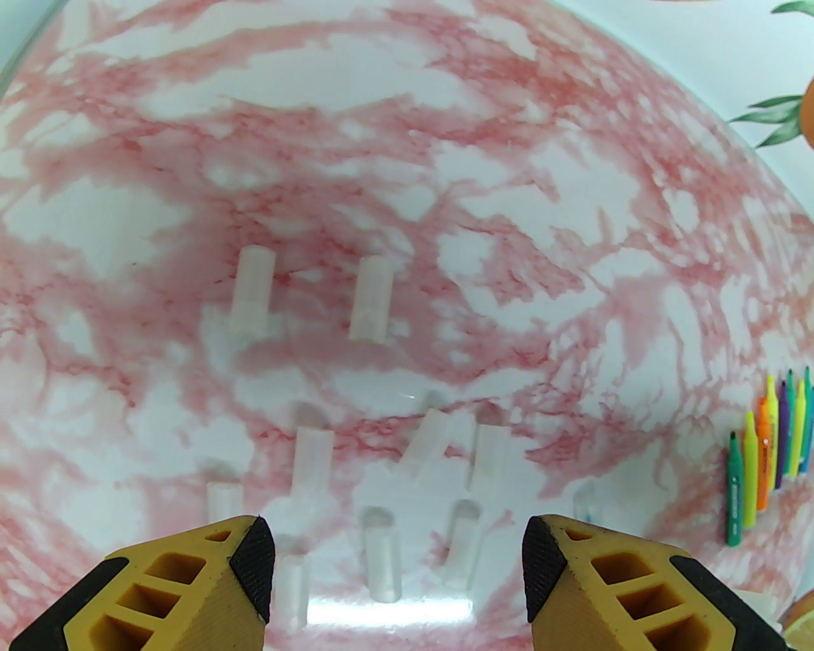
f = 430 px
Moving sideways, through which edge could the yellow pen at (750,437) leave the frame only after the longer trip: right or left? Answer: left
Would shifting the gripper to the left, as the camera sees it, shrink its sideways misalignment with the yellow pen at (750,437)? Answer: no
